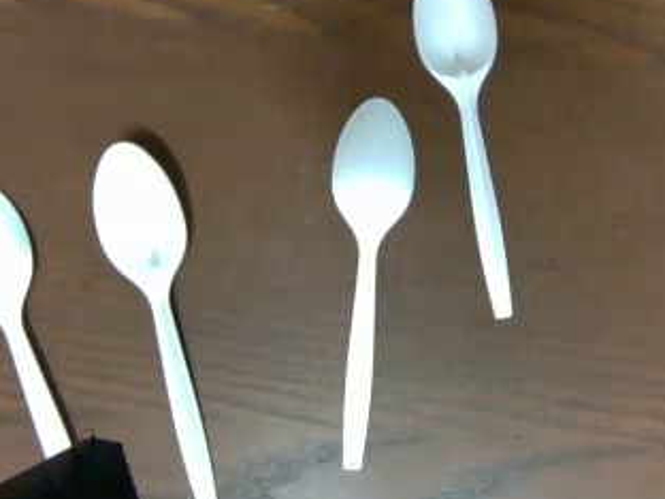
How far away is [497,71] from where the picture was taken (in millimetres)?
316

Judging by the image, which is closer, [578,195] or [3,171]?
[578,195]

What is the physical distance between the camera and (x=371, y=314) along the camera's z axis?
1.049 ft

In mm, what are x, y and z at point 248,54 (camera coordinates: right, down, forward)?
(-37, -90, 328)

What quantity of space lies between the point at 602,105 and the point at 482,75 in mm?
59

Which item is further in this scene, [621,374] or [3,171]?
[3,171]

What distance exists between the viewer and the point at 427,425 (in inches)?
12.45

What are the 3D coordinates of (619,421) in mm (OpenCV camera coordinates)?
(133, 80, 307)

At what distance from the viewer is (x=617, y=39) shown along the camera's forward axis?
0.310 meters

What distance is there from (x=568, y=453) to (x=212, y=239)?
19.1 centimetres

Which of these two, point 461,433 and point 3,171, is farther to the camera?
point 3,171

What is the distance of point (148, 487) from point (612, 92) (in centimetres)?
28.0

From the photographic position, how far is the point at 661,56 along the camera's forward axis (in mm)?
308

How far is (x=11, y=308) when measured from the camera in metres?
0.334

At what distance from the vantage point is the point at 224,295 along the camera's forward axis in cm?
32.7

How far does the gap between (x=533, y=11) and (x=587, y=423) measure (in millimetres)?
195

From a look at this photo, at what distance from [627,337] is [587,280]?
0.109 feet

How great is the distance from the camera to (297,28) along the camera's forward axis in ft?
1.069

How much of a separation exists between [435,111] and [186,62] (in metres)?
0.117

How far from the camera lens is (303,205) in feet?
1.062

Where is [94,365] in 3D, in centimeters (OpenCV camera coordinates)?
(-10.4, 5.2, 33.2)
